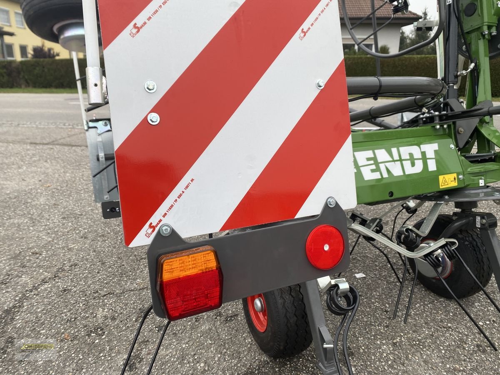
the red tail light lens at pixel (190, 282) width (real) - 5 in
